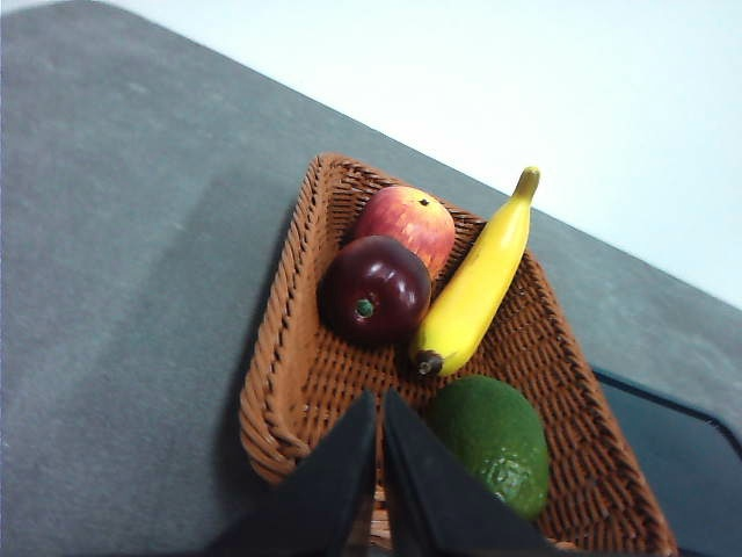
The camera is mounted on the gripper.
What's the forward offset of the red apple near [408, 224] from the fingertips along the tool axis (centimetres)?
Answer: 22.9 cm
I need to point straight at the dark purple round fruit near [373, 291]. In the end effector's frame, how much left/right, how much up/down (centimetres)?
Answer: Left by 0.4 cm; down by 3.8 cm
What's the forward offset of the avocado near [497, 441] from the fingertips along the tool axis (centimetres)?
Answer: 8.9 cm
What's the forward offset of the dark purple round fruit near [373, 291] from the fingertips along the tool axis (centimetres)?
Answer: 16.7 cm
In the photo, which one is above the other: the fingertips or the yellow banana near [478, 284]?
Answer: The yellow banana near [478, 284]
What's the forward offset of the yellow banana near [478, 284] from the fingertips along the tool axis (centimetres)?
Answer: 22.5 cm
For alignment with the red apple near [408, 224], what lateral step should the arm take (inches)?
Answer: Right by 0.7 in
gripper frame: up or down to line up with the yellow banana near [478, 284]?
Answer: Down
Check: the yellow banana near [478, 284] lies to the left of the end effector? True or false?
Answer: False
